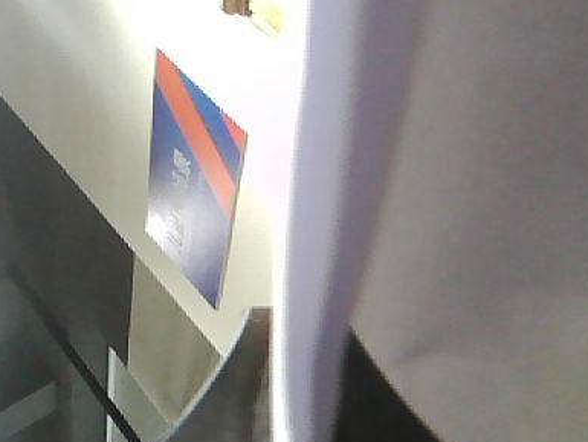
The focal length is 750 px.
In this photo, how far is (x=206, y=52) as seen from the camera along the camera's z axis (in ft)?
4.905

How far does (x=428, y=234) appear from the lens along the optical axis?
0.189m

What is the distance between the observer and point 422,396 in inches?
7.74

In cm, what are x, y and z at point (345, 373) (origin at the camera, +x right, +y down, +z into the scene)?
(0.6, 1.9, 9.6)

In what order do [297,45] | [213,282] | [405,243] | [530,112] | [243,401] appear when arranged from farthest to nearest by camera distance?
[213,282] > [405,243] > [530,112] > [297,45] > [243,401]

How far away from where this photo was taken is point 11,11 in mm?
2156

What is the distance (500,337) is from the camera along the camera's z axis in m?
0.197

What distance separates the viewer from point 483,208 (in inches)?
7.13

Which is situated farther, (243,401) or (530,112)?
(530,112)

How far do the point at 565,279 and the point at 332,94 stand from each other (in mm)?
76

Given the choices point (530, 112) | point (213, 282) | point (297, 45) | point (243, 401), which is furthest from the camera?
point (213, 282)

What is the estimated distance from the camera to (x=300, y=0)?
11.4 cm

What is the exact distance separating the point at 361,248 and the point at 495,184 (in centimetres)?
3.5

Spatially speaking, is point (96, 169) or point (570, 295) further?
point (96, 169)

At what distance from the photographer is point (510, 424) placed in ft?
0.701

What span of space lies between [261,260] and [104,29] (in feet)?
2.212

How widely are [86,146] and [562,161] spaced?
2.078 m

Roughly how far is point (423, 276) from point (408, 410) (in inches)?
4.22

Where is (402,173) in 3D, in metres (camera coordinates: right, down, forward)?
(0.026, -0.011, 0.179)

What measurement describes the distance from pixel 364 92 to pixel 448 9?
0.093 feet

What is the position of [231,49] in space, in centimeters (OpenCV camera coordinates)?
(-12.0, -32.9, 142.9)

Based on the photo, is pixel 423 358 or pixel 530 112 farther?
pixel 423 358

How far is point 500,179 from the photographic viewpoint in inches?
7.00
